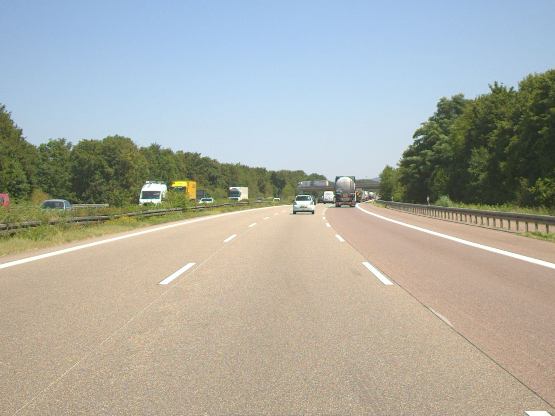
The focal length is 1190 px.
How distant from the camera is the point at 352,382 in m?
9.65

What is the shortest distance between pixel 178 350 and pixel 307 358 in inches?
53.0

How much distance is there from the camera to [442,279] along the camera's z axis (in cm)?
2118

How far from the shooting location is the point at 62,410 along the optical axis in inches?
329

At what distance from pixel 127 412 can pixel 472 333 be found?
18.2 ft

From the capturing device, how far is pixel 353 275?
22073 millimetres

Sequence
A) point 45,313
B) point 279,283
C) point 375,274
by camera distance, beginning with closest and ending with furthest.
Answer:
point 45,313 → point 279,283 → point 375,274

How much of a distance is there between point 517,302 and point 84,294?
20.8 ft

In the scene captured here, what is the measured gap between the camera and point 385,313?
15.1 meters

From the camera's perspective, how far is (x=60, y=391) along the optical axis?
9170mm

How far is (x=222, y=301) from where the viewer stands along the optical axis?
658 inches

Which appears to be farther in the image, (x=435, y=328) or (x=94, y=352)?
(x=435, y=328)

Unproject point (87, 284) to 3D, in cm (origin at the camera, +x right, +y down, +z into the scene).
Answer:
(-314, 126, 1970)

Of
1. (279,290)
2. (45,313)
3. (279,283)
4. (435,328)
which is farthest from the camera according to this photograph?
(279,283)

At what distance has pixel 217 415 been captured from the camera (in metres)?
8.22

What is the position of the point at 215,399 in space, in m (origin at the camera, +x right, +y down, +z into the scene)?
(-0.46, 1.39, 8.73)

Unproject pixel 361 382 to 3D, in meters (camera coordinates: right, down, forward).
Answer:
(0.67, 1.39, 9.52)

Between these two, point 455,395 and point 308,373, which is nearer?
point 455,395

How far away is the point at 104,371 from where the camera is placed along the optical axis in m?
10.3

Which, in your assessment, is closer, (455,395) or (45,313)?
(455,395)

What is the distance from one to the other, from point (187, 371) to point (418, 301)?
7.21 meters

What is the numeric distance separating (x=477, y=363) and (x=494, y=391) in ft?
4.90

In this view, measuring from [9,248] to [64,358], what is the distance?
20.0 metres
